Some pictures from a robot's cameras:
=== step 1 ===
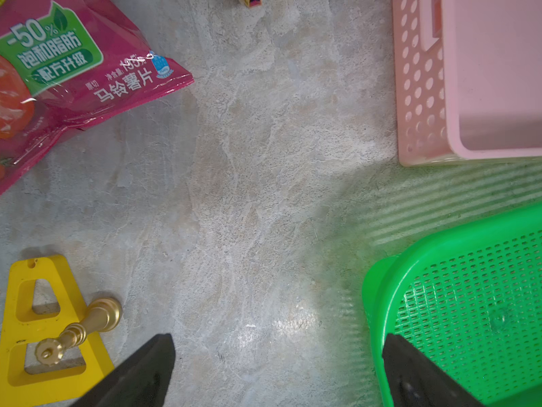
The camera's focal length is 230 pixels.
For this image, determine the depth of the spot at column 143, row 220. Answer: 23.1 cm
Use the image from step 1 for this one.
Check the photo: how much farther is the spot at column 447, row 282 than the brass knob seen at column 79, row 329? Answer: 5.0 cm
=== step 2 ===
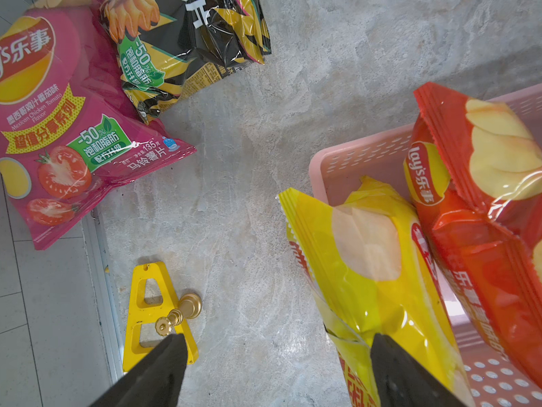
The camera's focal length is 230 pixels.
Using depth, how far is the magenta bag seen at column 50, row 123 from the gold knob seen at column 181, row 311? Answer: 23.3 cm
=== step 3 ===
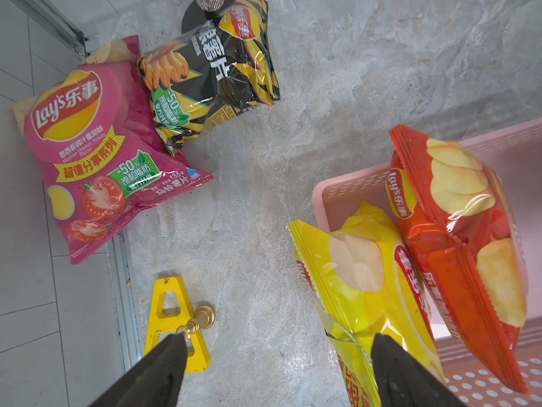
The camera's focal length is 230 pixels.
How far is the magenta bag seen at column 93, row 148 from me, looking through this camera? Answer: 28.9 cm
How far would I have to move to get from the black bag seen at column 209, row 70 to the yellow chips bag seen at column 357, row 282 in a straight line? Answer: 27.8 cm
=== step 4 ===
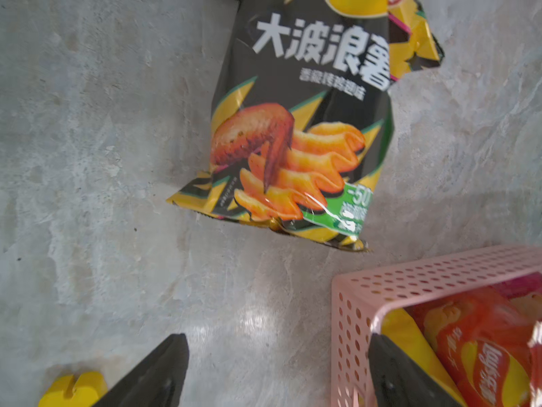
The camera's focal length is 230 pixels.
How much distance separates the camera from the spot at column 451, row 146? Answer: 28.4 cm
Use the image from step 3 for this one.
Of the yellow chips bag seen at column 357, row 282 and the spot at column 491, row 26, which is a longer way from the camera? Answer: the spot at column 491, row 26
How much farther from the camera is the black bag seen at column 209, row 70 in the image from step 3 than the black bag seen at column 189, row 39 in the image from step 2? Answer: 4.1 cm
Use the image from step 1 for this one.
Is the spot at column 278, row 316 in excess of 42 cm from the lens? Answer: no
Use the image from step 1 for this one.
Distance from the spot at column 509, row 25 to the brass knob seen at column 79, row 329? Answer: 51.3 cm
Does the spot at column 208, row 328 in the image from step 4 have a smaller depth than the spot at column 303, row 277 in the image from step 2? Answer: yes
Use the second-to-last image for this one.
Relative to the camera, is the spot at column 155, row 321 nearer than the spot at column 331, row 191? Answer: no
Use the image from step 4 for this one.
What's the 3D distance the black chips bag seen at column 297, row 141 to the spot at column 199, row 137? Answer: 9.9 cm
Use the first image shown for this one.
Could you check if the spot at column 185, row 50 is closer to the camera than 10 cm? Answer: no
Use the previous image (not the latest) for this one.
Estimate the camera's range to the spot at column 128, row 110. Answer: 30.1 cm
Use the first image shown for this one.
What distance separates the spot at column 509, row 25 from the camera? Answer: 25.2 cm
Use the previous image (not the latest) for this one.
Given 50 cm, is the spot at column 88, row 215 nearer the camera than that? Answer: yes
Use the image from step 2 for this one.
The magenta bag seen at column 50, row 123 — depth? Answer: 24.5 cm
